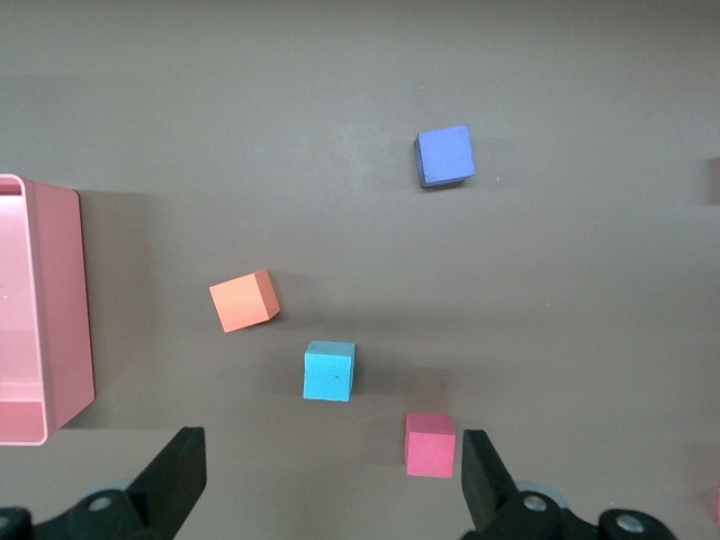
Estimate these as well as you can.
**What would you say the width of the blue block seen at (329, 359) is in cm?**
5.9 centimetres

**What depth would a depth sensor at the camera report for the blue block seen at (329, 359) in cm?**
53.8 centimetres

